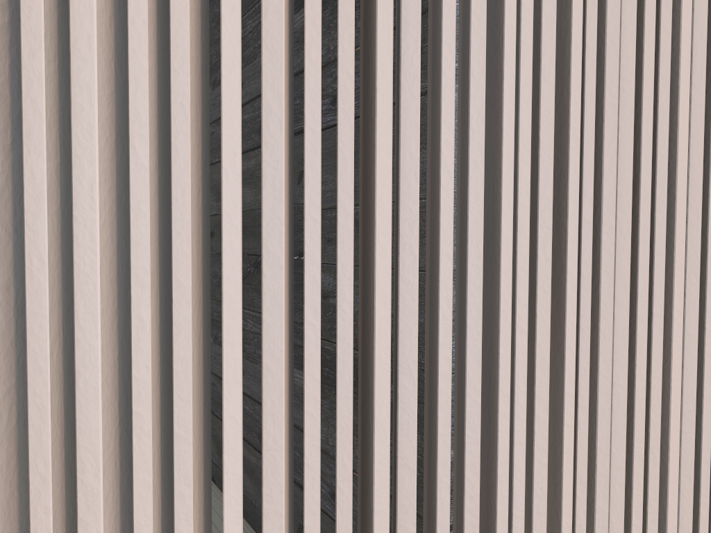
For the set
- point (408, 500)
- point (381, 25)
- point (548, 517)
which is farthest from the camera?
point (548, 517)

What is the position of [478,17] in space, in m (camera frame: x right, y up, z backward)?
(0.10, 0.21, -0.51)

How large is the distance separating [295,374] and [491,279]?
4.21ft

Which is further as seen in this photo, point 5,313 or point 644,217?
point 644,217

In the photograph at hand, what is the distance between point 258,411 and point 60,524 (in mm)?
1694

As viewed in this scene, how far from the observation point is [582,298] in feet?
1.93

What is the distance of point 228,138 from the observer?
41cm

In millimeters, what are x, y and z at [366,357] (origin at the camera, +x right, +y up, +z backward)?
(9, -73, -499)

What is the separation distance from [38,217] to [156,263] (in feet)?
0.25

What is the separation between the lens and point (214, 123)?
240 centimetres

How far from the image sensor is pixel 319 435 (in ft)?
1.47

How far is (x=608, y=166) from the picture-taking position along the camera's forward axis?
60 centimetres

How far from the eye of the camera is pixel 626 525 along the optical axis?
2.13ft

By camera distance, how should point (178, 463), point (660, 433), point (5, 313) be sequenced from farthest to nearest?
point (660, 433) → point (178, 463) → point (5, 313)

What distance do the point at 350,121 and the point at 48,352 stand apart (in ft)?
0.83

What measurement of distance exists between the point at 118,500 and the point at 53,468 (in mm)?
54

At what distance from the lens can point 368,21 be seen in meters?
0.49

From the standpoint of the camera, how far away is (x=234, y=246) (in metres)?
0.41

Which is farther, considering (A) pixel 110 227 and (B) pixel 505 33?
(B) pixel 505 33

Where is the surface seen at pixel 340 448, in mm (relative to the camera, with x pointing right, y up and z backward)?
(-11, -137, -462)

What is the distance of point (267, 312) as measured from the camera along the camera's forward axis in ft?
1.41

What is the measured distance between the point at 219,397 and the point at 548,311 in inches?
80.4

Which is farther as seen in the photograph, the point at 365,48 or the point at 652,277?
the point at 652,277
